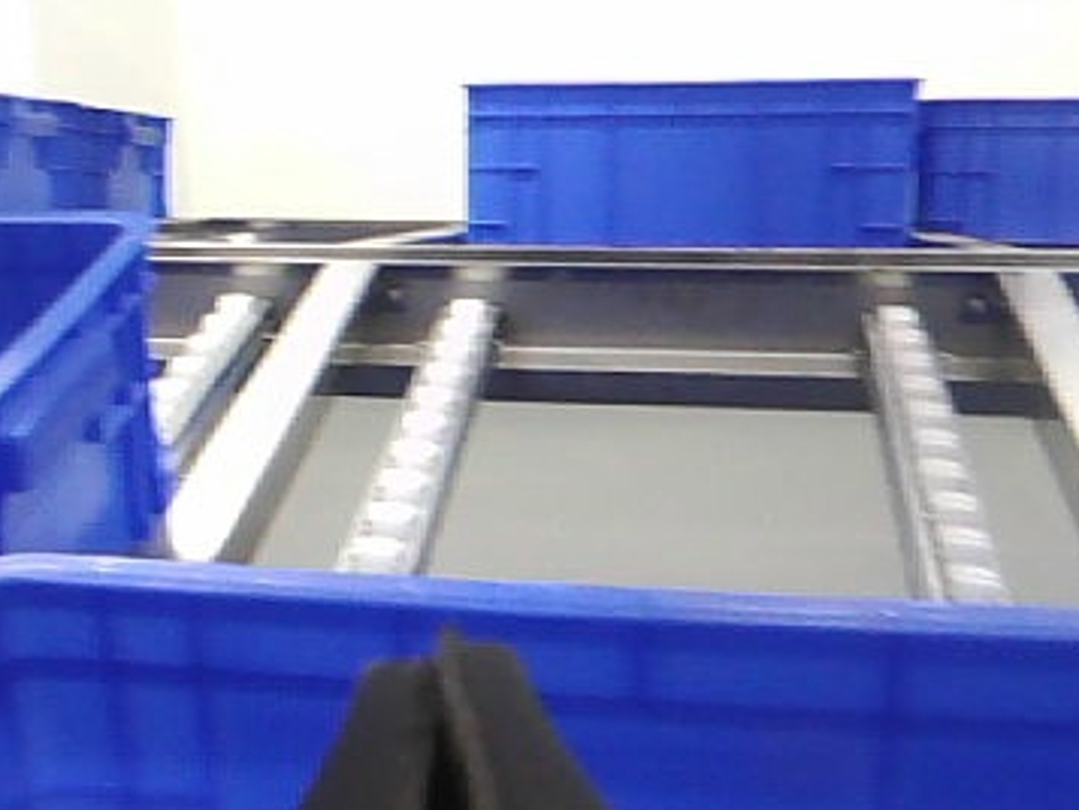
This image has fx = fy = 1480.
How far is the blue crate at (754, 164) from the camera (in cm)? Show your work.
Actual size ~ 42.7 cm
Edges: (469, 163), (914, 163)
Size in pixels = 914 - 469 = 445 px
Distance from the camera = focal length * actual size / size in pixels = 1480 * 42.7 / 445 = 142.0 cm
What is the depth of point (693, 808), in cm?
44.7
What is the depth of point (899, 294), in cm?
107.1
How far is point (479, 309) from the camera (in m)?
1.097
